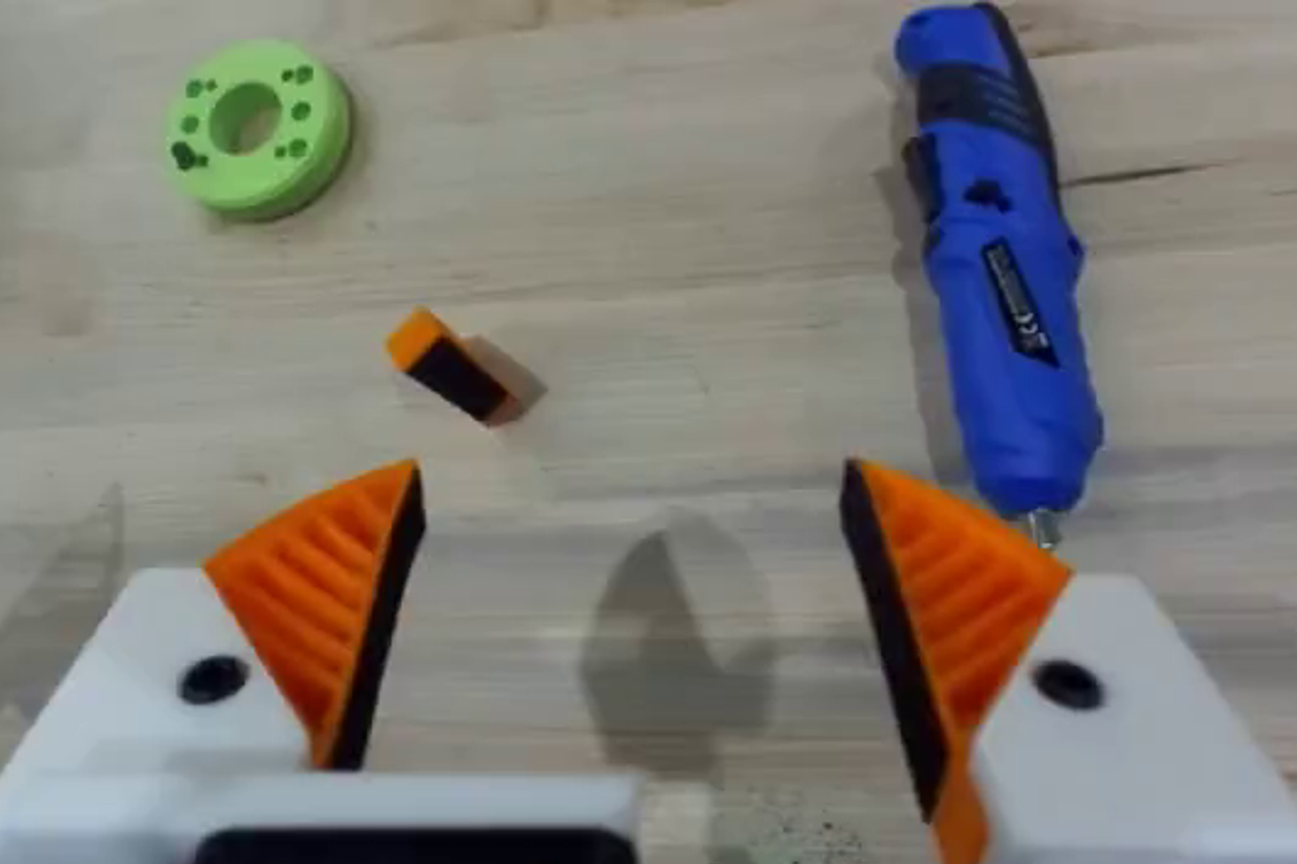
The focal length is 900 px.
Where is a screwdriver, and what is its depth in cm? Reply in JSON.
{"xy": [1004, 245], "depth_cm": 32.1}
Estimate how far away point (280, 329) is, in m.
0.416
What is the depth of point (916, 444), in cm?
35.4
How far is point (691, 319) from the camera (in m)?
0.381
